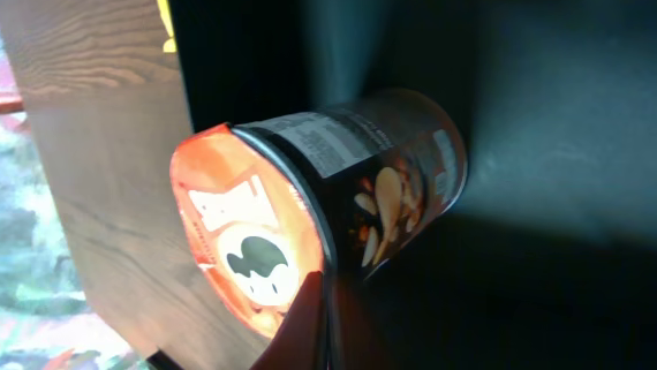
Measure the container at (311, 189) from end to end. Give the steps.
Actual size: about 11.7 cm
Edges: (195, 258), (440, 108)
Size in the image = sqrt((440 - 195)^2 + (258 - 108)^2) = 287 px
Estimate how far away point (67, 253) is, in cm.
97.7
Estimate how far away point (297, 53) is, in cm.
20.8
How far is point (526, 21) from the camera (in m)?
0.138
